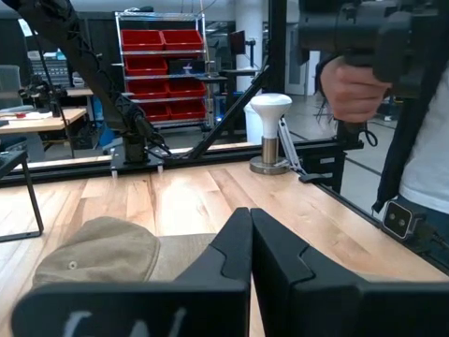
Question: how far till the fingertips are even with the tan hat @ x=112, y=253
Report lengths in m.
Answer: 0.173 m.

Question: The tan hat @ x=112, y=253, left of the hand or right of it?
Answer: Left.

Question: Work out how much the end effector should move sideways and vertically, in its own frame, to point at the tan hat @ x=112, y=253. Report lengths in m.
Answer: 0.129 m to the left, then 0.135 m down.

